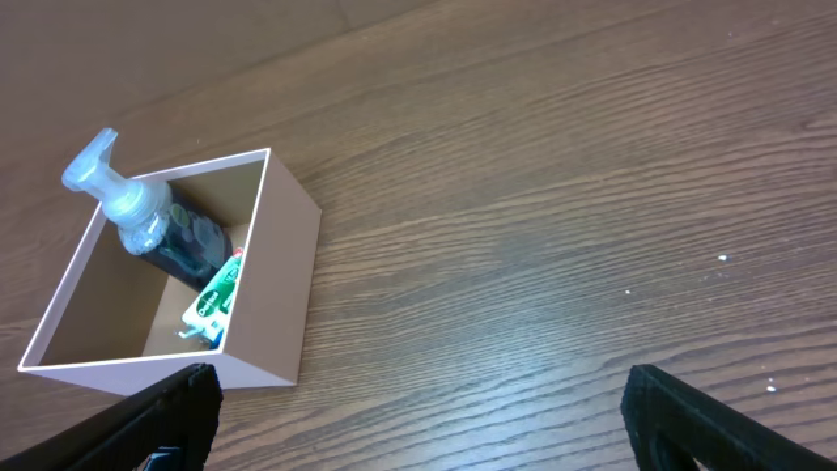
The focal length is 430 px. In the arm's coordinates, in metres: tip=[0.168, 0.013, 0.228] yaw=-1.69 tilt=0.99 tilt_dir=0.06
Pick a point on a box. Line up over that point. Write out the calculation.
Box: pixel (106, 346)
Spot straight below the gripper: (503, 458)
Offset right in the picture ≈ -0.354 m
Offset up in the picture ≈ 0.092 m
Picture right, in the arm's axes = (cos(yaw), sin(yaw)) = (cos(-1.69), sin(-1.69)) = (-0.119, -0.993)
Picture up, in the arm's axes = (-sin(yaw), cos(yaw)) = (0.993, -0.119)
Move = offset right × picture right + offset up × picture up = -0.354 × (-0.119, -0.993) + 0.092 × (0.993, -0.119) = (0.133, 0.341) m
Target = tip + move = (0.168, 0.013) + (0.133, 0.341) = (0.301, 0.354) m
Length of the move = √(0.133² + 0.341²) = 0.366 m
Lined up before moving (within 0.02 m)? 0.366 ≥ 0.02, so no
